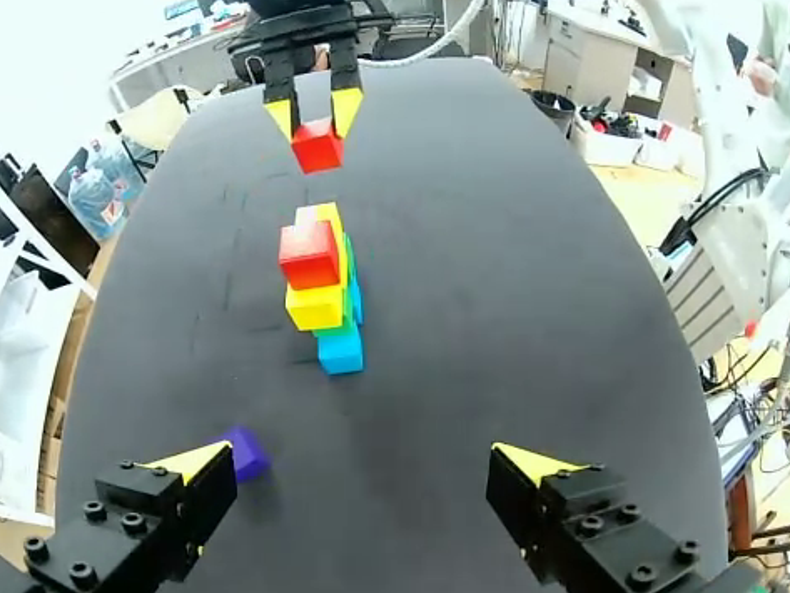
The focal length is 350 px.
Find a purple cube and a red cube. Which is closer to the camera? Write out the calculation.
Purple cube: at (249, 458), depth ≈ 23.0 cm
Red cube: at (308, 258), depth ≈ 19.8 cm
Depths: 19.8 < 23.0
Answer: red cube
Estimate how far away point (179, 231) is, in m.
0.41
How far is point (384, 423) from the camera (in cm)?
25.9
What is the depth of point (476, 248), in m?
0.33
